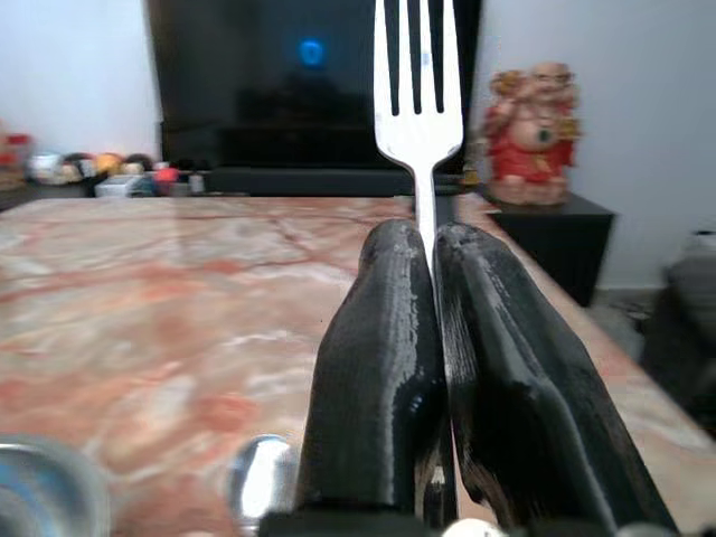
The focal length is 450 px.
* **which nearer the spot at (208, 283) vs the spot at (321, 238):** the spot at (208, 283)
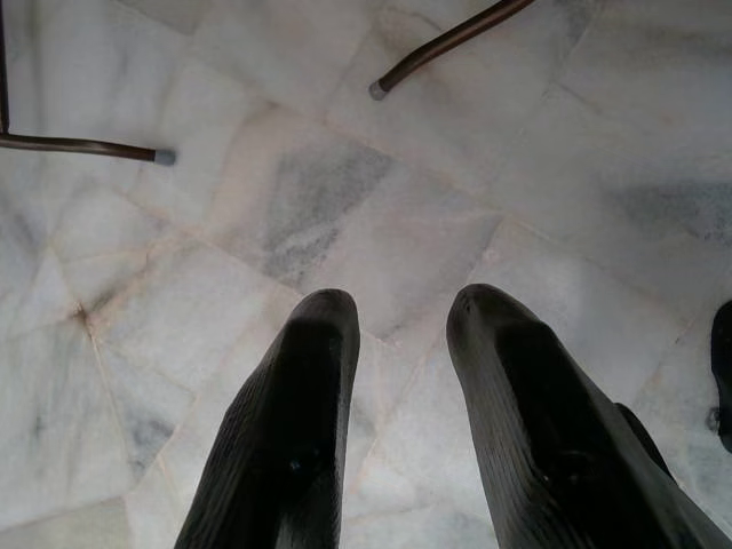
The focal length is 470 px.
* **which nearer the spot at (643, 170) vs the spot at (292, 33):** the spot at (643, 170)
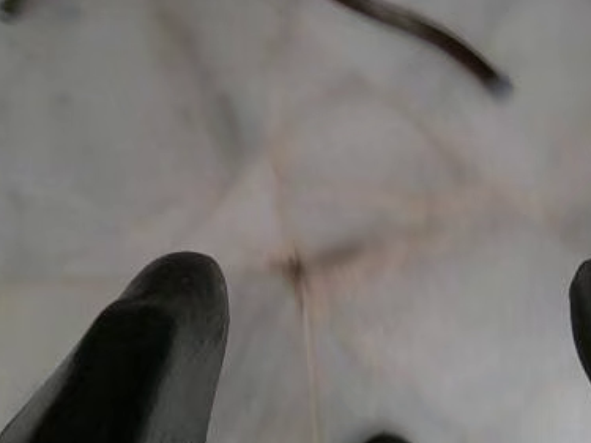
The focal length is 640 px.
* **which nearer the spot at (52, 98) vs the spot at (520, 393):** the spot at (520, 393)
